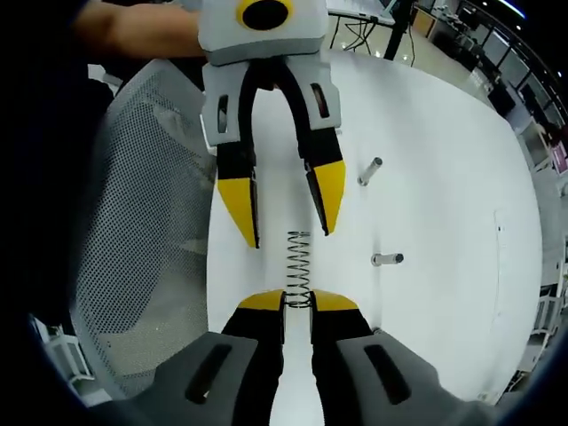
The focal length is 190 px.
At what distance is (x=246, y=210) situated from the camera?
11.1 centimetres

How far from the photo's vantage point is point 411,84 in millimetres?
323

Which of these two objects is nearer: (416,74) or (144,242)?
(144,242)

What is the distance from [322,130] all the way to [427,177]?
25.7cm

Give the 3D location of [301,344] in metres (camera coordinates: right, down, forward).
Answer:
(0.013, 0.167, 0.192)

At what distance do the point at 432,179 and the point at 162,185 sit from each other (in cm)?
41.5

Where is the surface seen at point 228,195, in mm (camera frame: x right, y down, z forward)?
(-37, -9, 108)

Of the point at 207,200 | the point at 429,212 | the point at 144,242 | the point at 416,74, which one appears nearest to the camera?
the point at 144,242

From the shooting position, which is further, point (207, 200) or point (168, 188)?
point (207, 200)

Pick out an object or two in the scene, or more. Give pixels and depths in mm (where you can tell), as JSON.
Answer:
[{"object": "spring", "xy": [298, 261], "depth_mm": 221}, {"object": "mesh chair", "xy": [142, 223]}]

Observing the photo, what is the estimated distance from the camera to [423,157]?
263 millimetres

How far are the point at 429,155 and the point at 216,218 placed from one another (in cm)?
36.9

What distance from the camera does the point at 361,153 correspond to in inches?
10.33

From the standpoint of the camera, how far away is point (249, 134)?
11.0 centimetres

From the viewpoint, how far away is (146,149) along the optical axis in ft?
0.58

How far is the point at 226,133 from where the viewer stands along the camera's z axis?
99 millimetres

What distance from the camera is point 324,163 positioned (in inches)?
4.22
